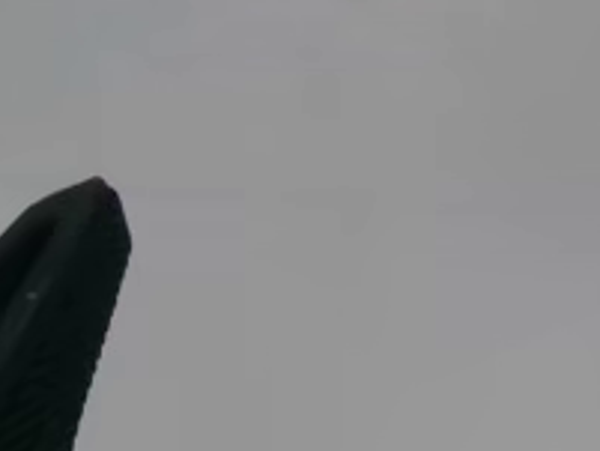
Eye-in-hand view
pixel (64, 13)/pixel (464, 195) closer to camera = pixel (464, 195)
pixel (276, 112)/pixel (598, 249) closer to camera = pixel (598, 249)
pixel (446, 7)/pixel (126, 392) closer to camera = pixel (126, 392)
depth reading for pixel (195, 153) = 36cm
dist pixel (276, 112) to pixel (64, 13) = 11cm
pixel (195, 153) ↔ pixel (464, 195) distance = 10cm
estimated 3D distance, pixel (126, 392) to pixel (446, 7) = 24cm
